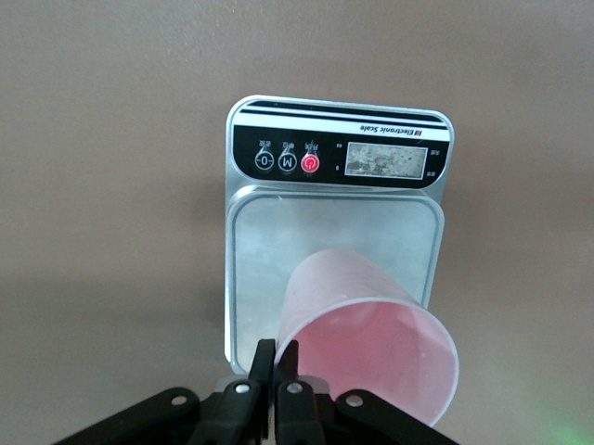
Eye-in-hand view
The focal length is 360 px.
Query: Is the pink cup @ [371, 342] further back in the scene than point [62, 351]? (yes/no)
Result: No
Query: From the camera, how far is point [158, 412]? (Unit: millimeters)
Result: Looks like 103mm.
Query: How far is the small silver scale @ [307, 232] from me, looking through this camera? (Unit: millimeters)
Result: The small silver scale @ [307, 232] sits about 232mm away.
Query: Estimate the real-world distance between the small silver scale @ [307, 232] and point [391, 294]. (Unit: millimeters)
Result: The distance is about 96mm.
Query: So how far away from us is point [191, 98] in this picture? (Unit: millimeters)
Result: It's about 226mm away.
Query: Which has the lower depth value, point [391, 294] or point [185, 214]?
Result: It looks like point [391, 294] is nearer.
